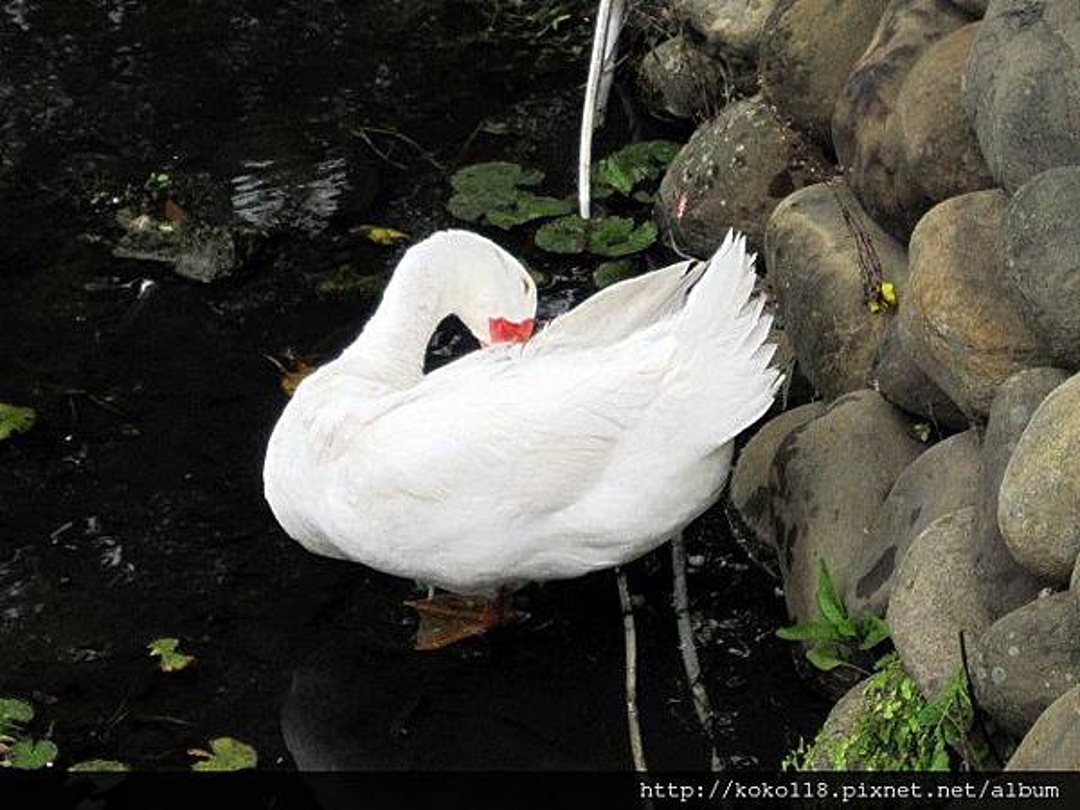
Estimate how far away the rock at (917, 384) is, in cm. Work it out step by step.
Opposite edges: (888, 324), (964, 429)
Actual span: about 36.0 cm
Span in the image = sqrt((964 - 888)^2 + (429 - 324)^2) = 130 px
Focal length: about 1950 px
Depth = focal length * actual span / span in the image = 1950 * 36.0 / 130 = 540.0 cm
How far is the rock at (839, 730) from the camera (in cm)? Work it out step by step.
Opposite edges: (862, 680), (834, 770)
Actual span: about 23.3 cm
Span in the image = sqrt((862 - 834)^2 + (770 - 680)^2) = 94 px
Depth = focal length * actual span / span in the image = 1950 * 23.3 / 94 = 483.4 cm
